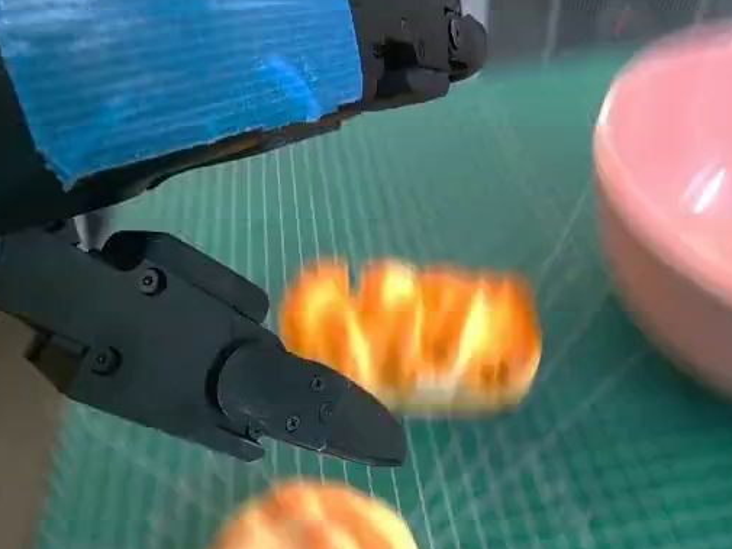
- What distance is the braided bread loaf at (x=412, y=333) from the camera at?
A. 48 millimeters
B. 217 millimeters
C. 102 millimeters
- B.
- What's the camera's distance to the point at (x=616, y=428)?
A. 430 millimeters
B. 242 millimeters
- B.
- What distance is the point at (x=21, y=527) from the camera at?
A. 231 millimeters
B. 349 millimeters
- A.
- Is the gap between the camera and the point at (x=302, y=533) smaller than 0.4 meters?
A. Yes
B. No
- A.
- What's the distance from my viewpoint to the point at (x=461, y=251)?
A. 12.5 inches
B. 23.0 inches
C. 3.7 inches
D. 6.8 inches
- A.
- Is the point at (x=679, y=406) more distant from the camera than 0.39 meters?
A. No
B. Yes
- A.
